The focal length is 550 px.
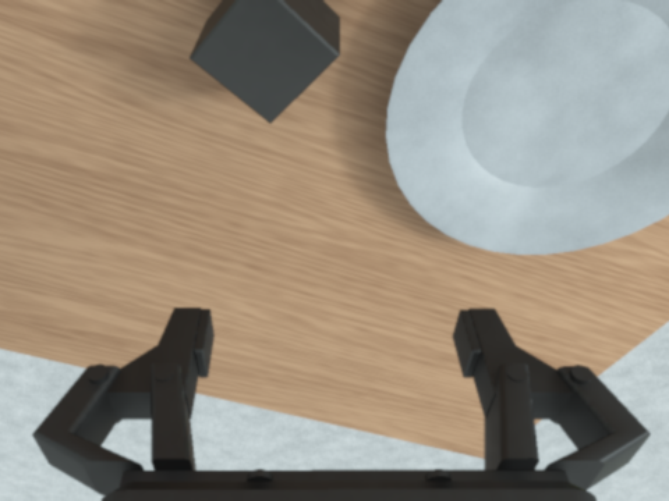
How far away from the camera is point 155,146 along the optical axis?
29.4cm

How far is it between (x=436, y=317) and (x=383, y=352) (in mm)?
53

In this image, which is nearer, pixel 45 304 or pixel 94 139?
pixel 94 139

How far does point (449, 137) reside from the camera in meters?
0.283

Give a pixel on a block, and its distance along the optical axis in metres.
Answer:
(268, 49), 0.215 metres

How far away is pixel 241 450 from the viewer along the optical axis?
187.5 centimetres

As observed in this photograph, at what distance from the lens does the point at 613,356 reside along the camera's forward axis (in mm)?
417

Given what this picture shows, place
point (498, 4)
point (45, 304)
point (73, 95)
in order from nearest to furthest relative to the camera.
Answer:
point (498, 4), point (73, 95), point (45, 304)

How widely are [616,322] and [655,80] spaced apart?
185 millimetres

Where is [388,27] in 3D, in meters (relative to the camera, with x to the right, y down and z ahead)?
(0.024, -0.101, 0.252)

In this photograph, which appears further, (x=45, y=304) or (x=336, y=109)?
(x=45, y=304)

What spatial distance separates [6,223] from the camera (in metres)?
0.331

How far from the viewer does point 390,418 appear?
479 mm

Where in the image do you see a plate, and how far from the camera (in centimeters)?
(569, 116), 27.8 centimeters

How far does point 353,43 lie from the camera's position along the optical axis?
0.843ft

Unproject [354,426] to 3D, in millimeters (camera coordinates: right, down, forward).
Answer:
(17, 155, 490)

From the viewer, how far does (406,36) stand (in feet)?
0.837

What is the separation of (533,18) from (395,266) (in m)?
0.163

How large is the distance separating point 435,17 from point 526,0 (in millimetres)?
39
